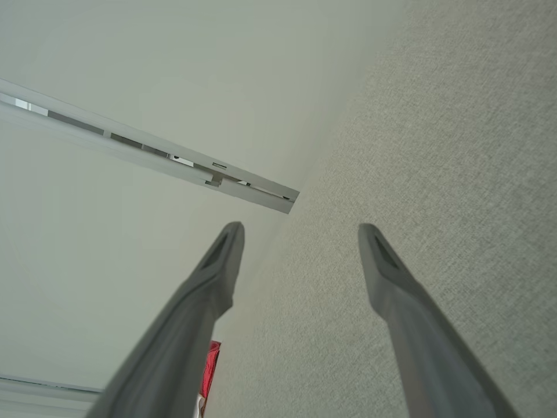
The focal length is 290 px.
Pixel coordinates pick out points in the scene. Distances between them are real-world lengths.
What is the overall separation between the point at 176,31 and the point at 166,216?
1.469 feet

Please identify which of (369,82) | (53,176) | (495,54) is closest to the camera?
(495,54)

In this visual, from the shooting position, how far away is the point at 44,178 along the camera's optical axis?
70.2cm

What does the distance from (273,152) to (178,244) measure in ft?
1.256

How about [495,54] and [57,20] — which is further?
[57,20]

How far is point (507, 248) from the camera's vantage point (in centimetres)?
13.9

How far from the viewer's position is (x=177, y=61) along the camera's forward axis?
619 mm

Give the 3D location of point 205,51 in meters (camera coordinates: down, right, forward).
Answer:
(-0.339, -0.157, 0.615)

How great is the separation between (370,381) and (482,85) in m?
0.215

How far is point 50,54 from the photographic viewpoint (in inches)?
23.32

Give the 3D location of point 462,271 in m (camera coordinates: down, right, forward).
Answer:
(0.035, 0.104, 0.157)

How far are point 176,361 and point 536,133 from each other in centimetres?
19.1

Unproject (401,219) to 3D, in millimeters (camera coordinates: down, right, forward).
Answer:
(8, 93, 212)

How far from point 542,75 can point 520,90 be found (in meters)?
0.012

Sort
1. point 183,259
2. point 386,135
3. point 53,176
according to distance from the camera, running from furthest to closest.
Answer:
point 183,259 > point 53,176 > point 386,135

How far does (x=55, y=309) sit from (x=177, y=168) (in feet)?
2.055

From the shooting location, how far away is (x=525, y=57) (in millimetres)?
158

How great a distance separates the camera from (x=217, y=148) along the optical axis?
0.718m

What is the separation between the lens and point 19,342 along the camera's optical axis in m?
0.960

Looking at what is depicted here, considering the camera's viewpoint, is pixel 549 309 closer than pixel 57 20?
Yes

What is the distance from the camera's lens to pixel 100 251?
0.809m

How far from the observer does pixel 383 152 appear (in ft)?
0.854

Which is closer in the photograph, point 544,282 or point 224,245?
point 224,245
